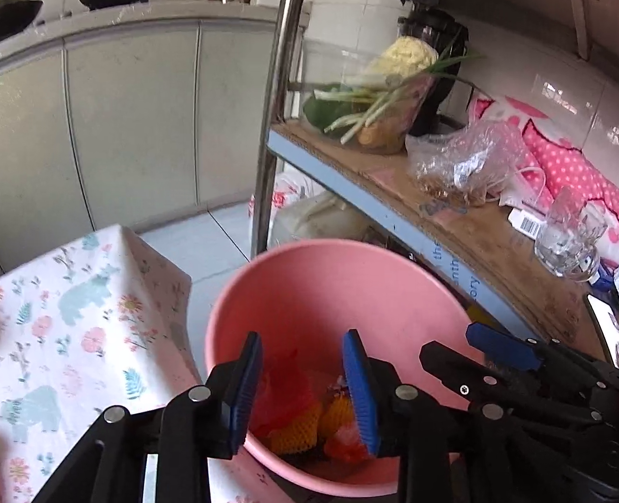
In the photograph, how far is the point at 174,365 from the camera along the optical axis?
6.75 inches

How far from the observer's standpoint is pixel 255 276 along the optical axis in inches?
9.43

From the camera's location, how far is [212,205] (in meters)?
1.075

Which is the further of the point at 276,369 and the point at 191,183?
the point at 191,183

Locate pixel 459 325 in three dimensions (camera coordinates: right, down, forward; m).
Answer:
(0.138, 0.066, 0.237)

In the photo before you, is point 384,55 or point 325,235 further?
point 325,235

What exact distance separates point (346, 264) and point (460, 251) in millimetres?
124

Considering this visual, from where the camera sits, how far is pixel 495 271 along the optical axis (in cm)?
25.4

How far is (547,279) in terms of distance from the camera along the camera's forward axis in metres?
0.257

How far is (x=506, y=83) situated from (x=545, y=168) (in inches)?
8.81

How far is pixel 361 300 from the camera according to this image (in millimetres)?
316

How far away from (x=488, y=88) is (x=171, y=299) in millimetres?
708

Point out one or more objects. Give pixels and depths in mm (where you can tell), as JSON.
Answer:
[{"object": "plastic bag", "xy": [463, 162], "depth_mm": 288}, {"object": "metal shelf", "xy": [449, 214], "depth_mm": 313}, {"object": "glass", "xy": [572, 238]}, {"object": "floral tablecloth", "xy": [70, 314], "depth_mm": 174}, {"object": "pink plastic bucket", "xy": [307, 285], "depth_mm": 292}]

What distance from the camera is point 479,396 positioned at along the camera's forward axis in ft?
0.340

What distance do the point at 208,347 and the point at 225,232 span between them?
90.0cm

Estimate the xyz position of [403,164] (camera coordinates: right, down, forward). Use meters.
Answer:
(0.140, -0.131, 0.408)

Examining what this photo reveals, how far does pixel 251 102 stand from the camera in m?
0.893

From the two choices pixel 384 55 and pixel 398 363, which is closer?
pixel 398 363
